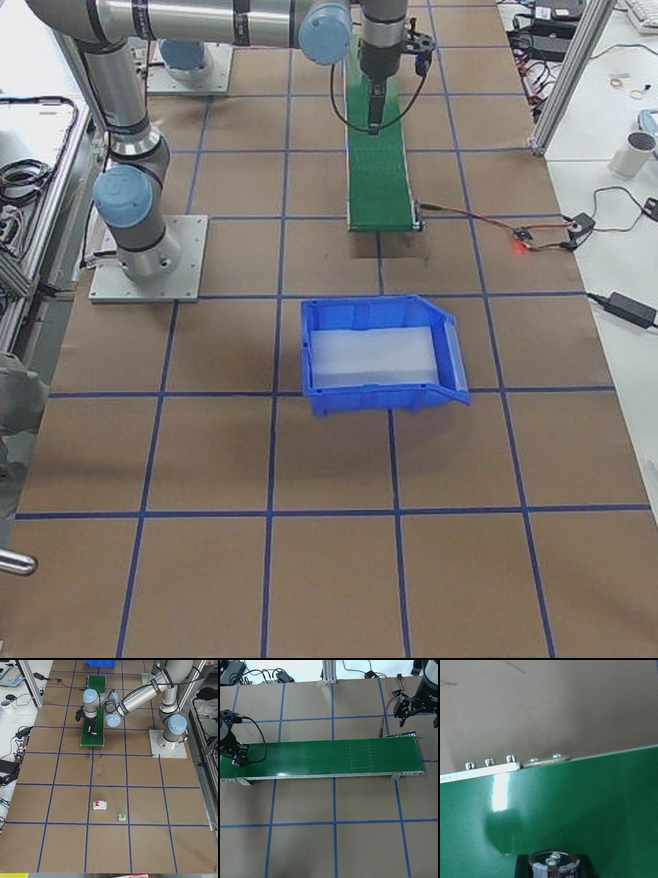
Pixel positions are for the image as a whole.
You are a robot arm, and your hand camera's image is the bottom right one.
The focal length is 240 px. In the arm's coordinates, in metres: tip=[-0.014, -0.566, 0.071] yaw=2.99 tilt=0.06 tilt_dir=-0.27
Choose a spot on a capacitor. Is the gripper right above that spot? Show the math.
Capacitor: at (553, 875)
Where the gripper would land: (551, 869)
Gap right in the image ≈ 0.000 m
Gap up in the image ≈ 0.010 m (measured parallel to the ground, though from here the point appears below the landing spot)
Image right, in the arm's axes = (cos(yaw), sin(yaw)) = (cos(2.99), sin(2.99)) = (-0.989, 0.151)
Image up, in the arm's axes = (-sin(yaw), cos(yaw)) = (-0.151, -0.989)
Move = gap right * image right + gap up * image up = 0.000 * (-0.989, 0.151) + 0.010 * (-0.151, -0.989) = (-0.002, -0.010) m
Target = tip + move = (-0.014, -0.566) + (-0.002, -0.010) = (-0.016, -0.576) m
Distance to move = sqrt((-0.002)^2 + (-0.010)^2) = 0.010 m
Lined up (within 0.02 m)? 0.010 < 0.02, so yes
